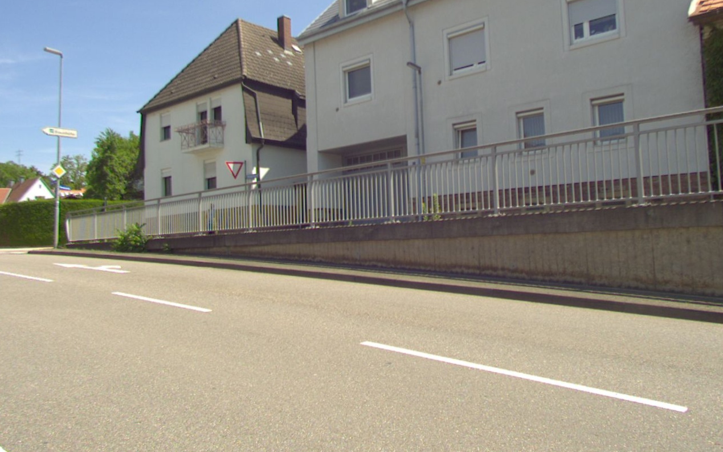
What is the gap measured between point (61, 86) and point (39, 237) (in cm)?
1573

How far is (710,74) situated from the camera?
13.0 m

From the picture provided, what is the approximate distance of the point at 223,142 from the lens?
25686 millimetres

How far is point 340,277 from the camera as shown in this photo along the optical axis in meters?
11.3

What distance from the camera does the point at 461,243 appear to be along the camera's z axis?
10664 mm

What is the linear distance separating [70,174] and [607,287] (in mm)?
22307

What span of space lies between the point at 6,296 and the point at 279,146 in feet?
53.2

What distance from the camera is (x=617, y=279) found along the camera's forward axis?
8763mm

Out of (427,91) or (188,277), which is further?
(427,91)

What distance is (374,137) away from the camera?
66.0 feet

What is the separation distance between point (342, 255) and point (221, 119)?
17909mm

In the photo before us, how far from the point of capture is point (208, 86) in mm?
26293

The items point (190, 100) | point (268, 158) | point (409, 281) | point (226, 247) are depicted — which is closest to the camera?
point (409, 281)

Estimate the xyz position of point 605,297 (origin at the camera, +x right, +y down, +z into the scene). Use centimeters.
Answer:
(341, 96, 796)

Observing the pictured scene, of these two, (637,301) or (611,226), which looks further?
(611,226)

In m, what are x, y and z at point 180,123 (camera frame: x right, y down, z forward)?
(-8.95, -4.93, 27.95)

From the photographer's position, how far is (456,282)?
9.77 m

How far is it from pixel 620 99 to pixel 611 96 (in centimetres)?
26

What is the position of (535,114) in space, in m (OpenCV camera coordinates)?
(5.07, -3.16, 16.36)

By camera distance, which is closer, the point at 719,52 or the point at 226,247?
the point at 719,52

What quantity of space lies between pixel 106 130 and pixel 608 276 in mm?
39527

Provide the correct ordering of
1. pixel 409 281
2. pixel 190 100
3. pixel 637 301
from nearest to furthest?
pixel 637 301 < pixel 409 281 < pixel 190 100

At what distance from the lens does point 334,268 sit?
12301 mm
